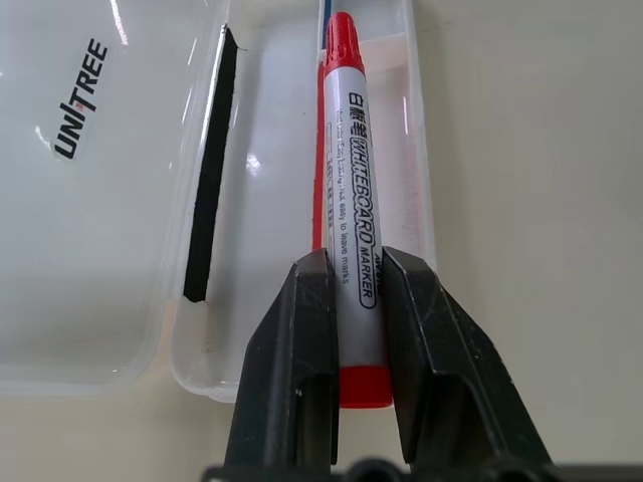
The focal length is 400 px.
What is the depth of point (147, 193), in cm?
15.1
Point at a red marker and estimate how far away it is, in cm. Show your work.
Location: (352, 210)
Endpoints: (326, 212), (378, 208)
Span in the image = √((378 - 326)² + (212 - 208)²) = 52 px
True span ≈ 1.3 cm
Depth = focal length · true span / span in the image = 400 · 1.3 / 52 = 10.0 cm
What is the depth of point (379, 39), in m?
0.175
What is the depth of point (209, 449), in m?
0.131
